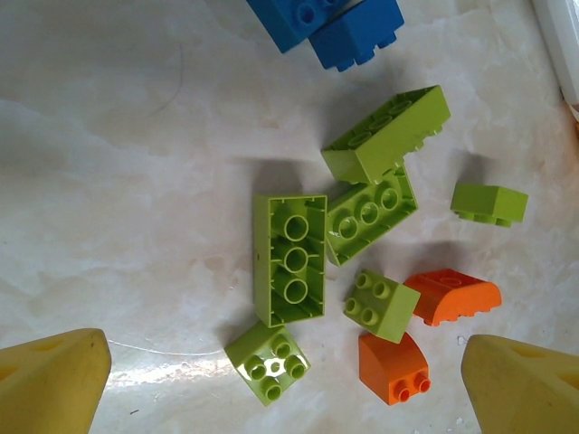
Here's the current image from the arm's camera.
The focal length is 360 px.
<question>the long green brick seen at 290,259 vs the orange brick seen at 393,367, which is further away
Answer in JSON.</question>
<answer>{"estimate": "orange brick"}</answer>
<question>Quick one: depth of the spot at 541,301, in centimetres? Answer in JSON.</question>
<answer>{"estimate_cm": 31.4}</answer>
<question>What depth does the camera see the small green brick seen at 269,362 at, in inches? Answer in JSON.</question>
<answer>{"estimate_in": 7.1}</answer>
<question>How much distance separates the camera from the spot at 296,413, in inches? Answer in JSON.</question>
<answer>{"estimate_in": 8.5}</answer>
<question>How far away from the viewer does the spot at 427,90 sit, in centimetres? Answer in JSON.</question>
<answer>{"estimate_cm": 18.7}</answer>
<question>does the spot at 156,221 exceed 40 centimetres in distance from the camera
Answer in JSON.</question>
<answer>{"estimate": false}</answer>
